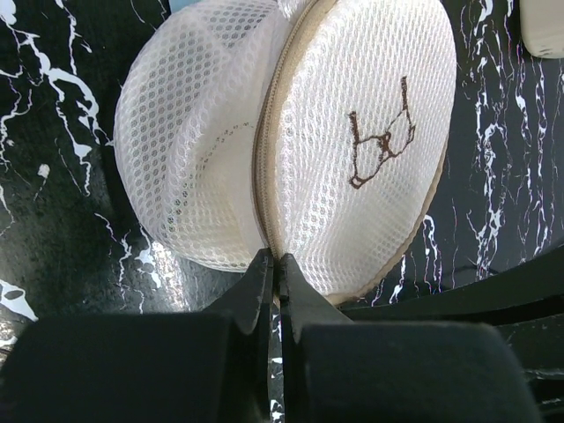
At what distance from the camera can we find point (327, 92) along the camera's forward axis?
139 millimetres

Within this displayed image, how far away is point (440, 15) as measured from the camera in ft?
0.530

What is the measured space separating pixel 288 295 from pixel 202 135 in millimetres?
85

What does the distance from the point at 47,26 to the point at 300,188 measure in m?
0.151

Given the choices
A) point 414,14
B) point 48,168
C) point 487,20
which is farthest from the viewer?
point 487,20

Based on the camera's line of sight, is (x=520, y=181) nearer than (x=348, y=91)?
No

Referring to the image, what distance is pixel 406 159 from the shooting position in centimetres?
18.4

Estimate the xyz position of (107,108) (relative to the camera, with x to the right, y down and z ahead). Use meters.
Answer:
(-0.096, -0.058, 0.187)

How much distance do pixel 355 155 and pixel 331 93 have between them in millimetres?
33

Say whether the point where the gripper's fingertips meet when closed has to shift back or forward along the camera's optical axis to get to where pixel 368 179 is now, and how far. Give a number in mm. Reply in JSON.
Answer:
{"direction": "forward", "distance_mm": 22}

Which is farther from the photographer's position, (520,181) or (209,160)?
(520,181)

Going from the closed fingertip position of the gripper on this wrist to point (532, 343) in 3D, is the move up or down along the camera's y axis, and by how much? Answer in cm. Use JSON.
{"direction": "down", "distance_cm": 2.7}

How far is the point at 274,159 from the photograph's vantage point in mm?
129

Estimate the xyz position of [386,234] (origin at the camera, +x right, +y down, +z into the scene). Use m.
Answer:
(0.058, 0.011, 0.194)

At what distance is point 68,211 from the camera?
0.183m

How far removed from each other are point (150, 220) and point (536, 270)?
17.1 cm

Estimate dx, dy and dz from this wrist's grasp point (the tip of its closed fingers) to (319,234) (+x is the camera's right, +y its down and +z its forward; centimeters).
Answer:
(1.9, -1.0, 1.1)

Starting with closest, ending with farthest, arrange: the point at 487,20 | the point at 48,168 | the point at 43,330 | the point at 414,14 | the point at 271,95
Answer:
the point at 43,330, the point at 271,95, the point at 414,14, the point at 48,168, the point at 487,20

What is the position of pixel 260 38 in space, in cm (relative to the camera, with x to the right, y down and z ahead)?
(-0.9, -6.8, 13.1)

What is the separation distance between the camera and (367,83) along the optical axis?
151 mm

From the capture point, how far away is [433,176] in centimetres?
20.6

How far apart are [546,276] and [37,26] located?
25.3 centimetres

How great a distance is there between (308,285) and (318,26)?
3.70 inches

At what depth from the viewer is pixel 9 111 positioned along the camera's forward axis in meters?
0.165

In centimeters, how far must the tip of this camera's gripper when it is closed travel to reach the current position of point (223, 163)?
5.0

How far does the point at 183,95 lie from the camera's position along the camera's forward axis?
0.161 metres

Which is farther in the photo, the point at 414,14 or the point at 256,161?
the point at 414,14
